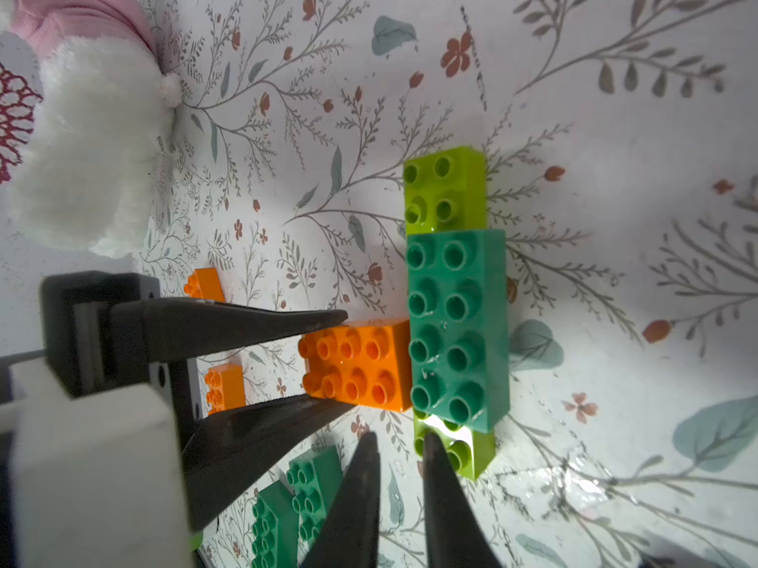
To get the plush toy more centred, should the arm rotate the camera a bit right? no
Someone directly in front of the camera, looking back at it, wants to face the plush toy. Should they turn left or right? right
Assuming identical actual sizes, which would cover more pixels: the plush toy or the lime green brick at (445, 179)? the lime green brick
